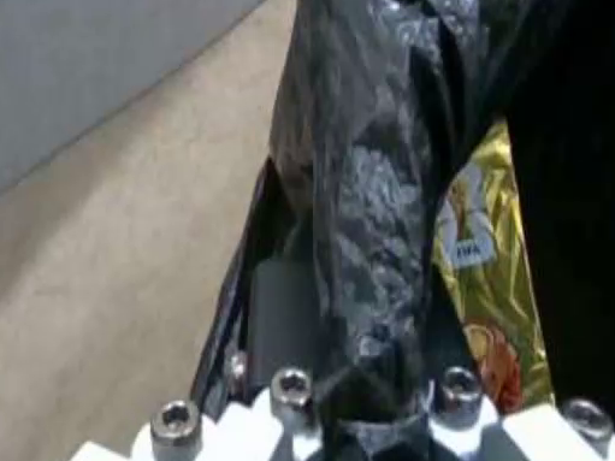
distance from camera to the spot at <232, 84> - 72.3 cm
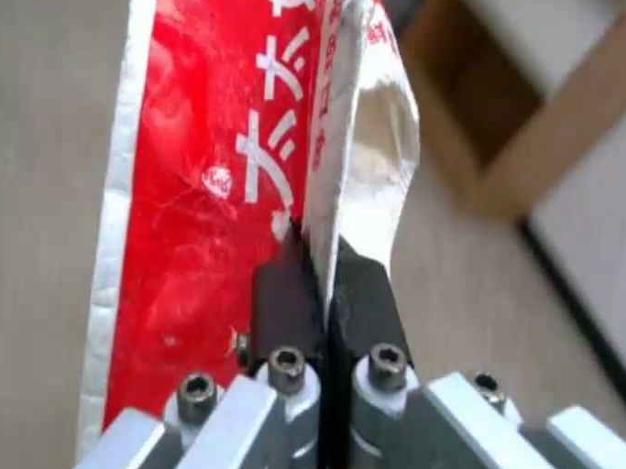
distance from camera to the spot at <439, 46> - 131.2 cm
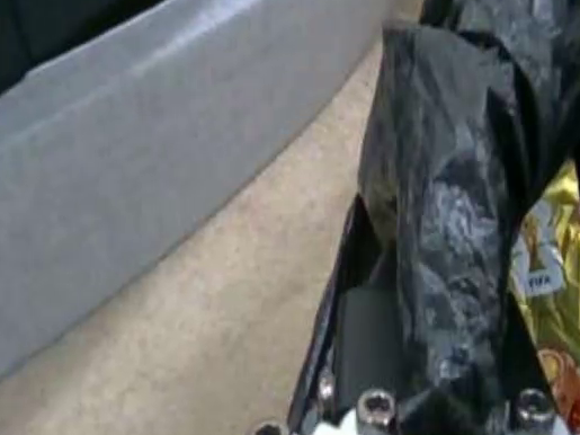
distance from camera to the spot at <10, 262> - 48.0 cm
